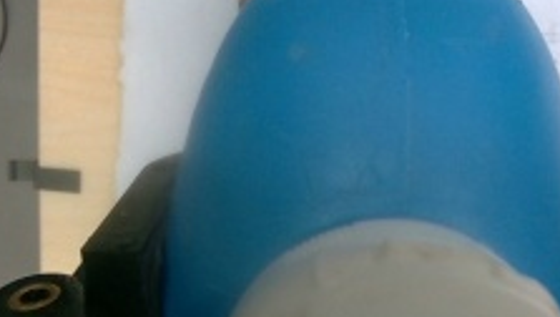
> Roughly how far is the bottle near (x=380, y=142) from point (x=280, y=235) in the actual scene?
1.8 cm
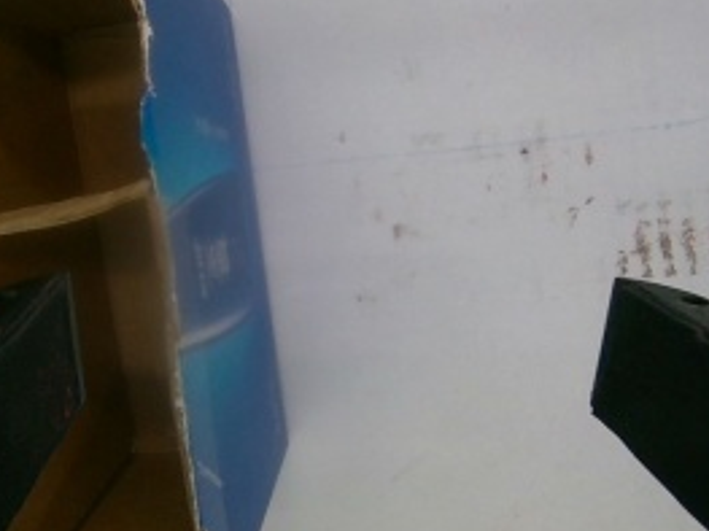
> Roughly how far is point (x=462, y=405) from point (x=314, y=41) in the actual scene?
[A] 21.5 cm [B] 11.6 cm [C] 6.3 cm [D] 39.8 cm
[A] 21.5 cm
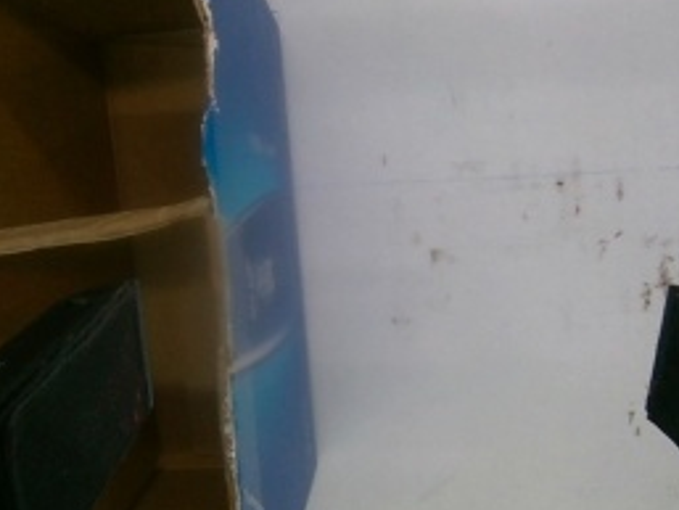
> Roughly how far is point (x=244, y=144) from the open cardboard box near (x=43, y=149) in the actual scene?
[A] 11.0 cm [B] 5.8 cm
[A] 11.0 cm
